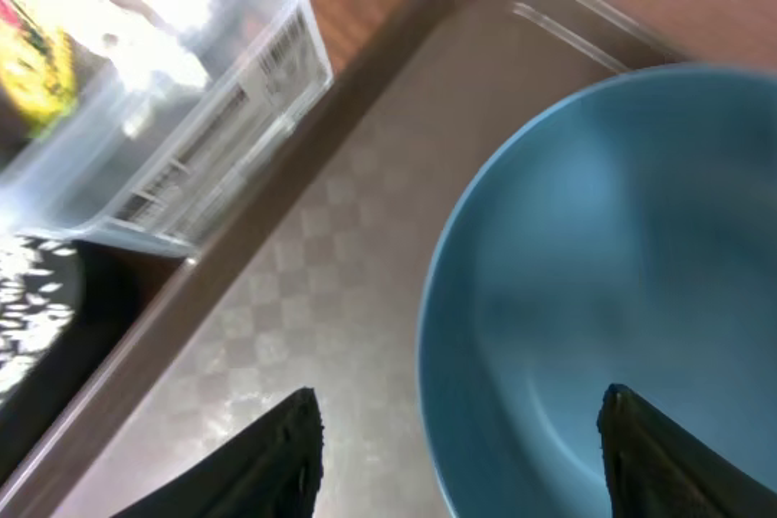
Q: Moving forward 4.7 cm along where it's aimed, does the hand stay short of the pale blue bowl at (674,259)? Return a boolean.
A: True
Q: State whether the pale blue bowl at (674,259) appears left or right of the gripper.
A: right
